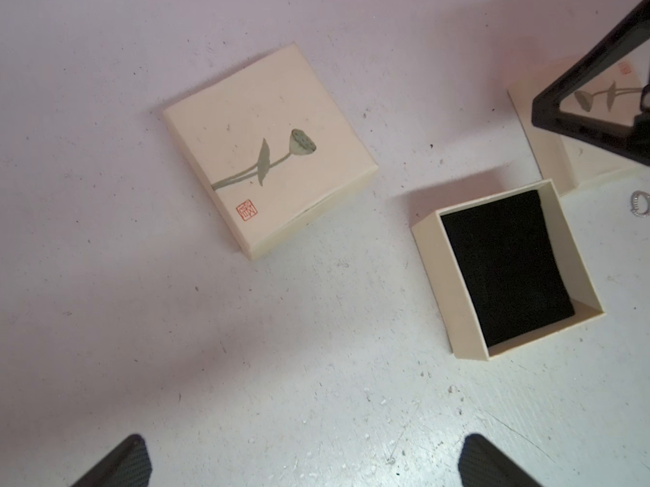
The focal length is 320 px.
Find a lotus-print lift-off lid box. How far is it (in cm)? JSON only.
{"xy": [277, 154], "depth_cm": 17.7}
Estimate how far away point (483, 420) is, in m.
0.205
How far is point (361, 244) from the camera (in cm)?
21.4
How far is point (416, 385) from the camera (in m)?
0.203
